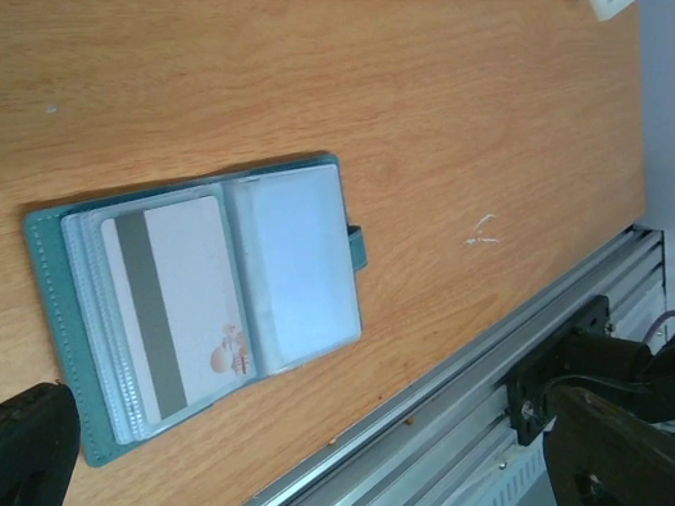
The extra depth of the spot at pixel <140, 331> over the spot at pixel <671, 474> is 0.129 meters.
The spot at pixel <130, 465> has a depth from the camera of 0.211 meters.
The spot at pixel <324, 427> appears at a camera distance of 0.289 meters.
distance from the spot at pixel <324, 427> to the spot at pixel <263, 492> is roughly 0.048 meters
